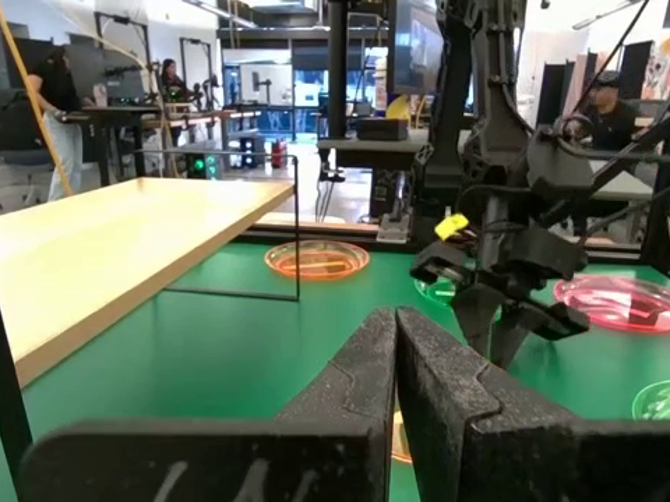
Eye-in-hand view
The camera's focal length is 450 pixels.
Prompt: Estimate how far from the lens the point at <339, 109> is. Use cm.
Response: approx. 115 cm

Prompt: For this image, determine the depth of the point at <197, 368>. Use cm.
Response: approx. 44 cm

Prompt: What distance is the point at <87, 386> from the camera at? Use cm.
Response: approx. 41 cm

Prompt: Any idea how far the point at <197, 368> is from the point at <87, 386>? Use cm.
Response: approx. 9 cm

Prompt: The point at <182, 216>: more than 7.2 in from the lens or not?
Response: yep

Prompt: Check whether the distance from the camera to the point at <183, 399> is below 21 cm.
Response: nope

